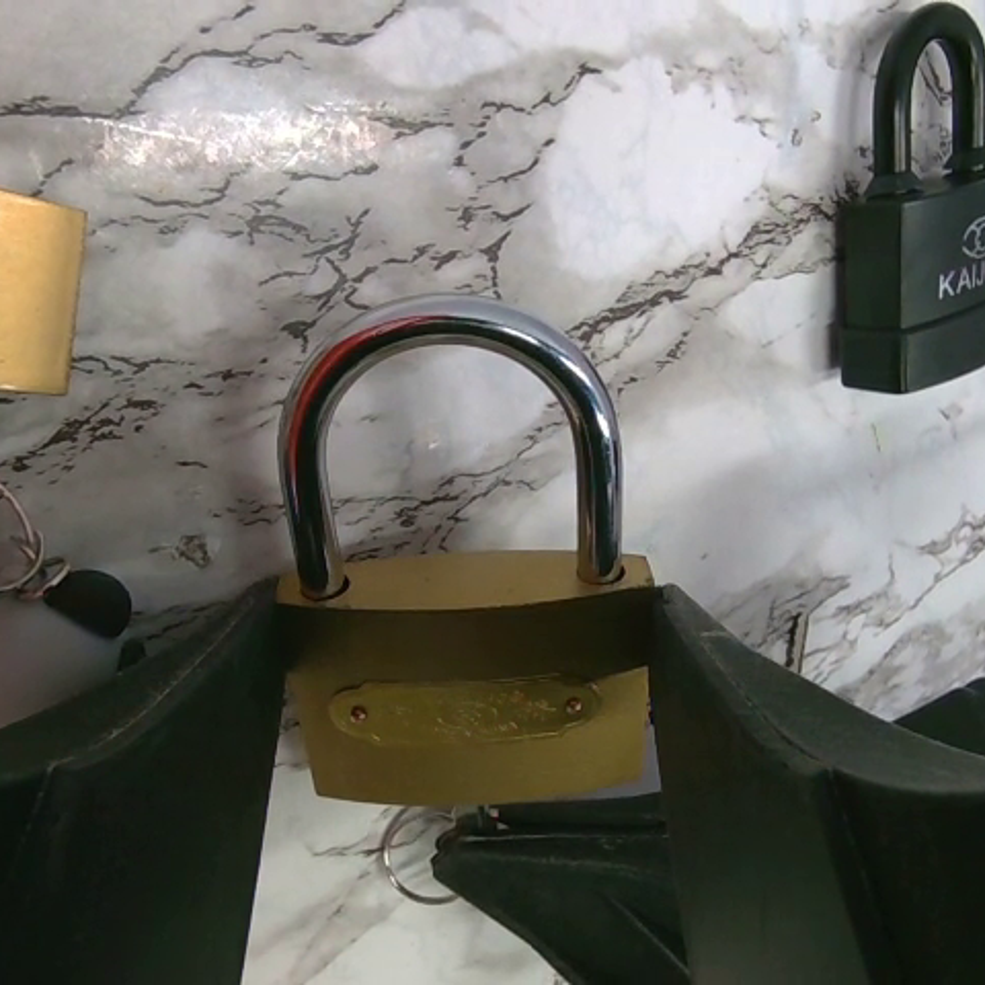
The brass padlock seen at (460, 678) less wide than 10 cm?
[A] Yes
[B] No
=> [A]
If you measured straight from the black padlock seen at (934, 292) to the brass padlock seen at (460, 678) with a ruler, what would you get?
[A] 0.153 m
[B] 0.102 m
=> [A]
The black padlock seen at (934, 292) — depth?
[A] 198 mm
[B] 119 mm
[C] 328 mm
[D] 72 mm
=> [A]
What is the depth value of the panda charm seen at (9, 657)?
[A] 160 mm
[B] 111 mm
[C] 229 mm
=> [B]
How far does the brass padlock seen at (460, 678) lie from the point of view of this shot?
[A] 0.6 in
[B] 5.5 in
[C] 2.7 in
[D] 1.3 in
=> [B]
